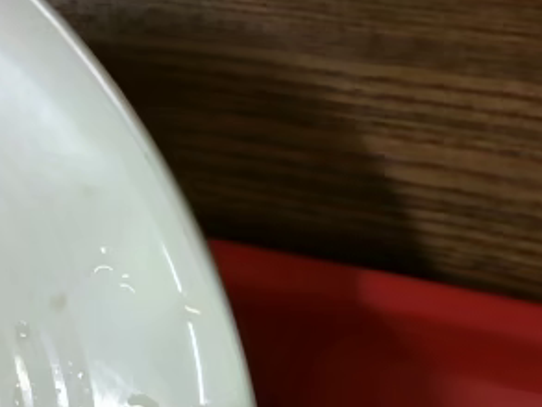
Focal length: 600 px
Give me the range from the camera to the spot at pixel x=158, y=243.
about 0.096 meters
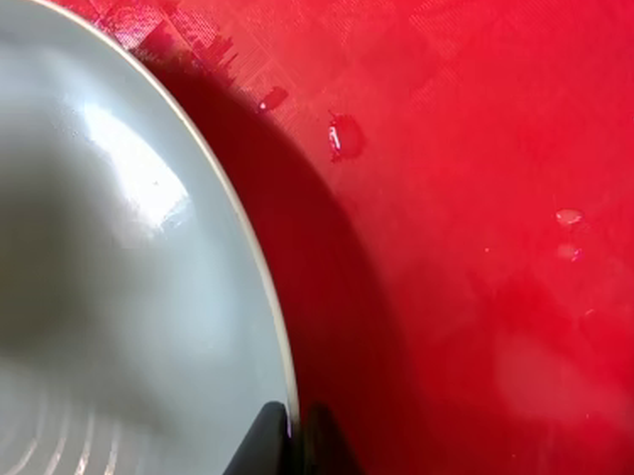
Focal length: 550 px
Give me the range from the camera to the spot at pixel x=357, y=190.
about 0.108 meters
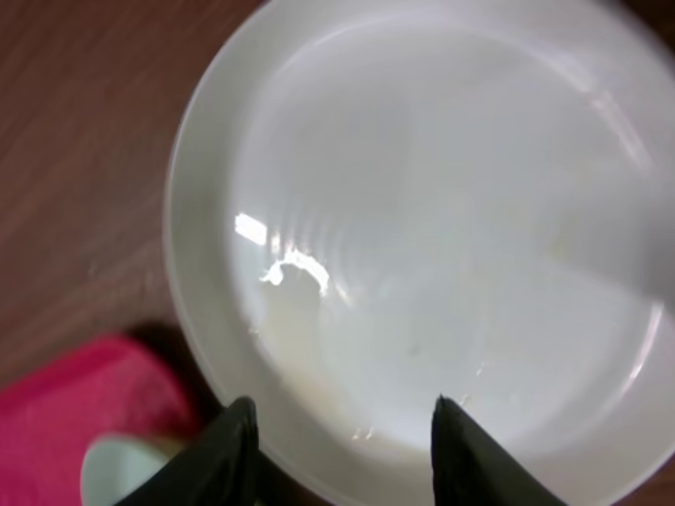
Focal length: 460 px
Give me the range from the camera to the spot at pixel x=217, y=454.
about 0.068 meters
